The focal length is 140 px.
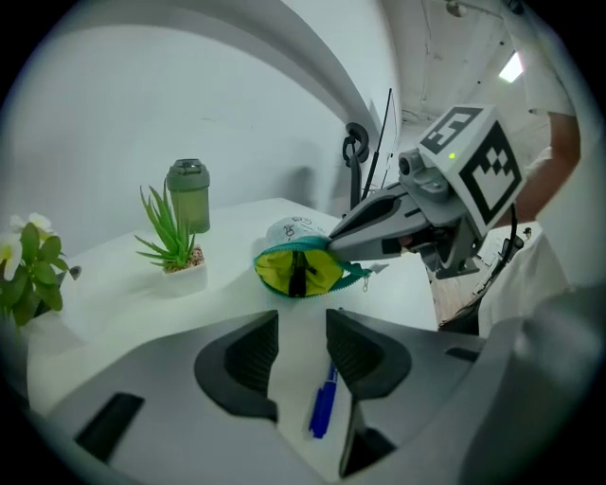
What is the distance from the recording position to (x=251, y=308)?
0.520ft

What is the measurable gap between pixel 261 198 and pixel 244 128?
12.37 inches

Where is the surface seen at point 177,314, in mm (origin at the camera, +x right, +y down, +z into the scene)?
(-144, 86, 123)

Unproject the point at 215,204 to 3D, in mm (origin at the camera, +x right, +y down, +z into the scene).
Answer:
(-323, -137, 480)

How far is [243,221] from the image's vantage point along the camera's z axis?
36.7 cm

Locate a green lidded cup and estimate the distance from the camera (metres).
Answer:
(188, 195), 0.221 metres

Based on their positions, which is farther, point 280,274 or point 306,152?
point 306,152

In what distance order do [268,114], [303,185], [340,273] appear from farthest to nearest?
[303,185]
[268,114]
[340,273]

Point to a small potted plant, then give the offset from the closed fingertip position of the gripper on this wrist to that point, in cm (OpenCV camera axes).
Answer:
(170, 242), offset (-14.2, -5.2, 0.6)

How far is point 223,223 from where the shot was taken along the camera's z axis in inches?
13.40

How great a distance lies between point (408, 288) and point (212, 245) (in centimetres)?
38.5

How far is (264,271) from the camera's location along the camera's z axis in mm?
164

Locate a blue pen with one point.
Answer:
(323, 407)

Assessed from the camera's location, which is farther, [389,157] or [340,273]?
[389,157]

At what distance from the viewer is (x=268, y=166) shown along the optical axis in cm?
60.3

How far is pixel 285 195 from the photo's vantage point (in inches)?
31.05

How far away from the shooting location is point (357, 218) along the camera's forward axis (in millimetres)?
157

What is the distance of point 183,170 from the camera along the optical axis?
19.5 centimetres

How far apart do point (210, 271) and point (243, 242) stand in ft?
0.323

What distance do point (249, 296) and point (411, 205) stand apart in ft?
0.672
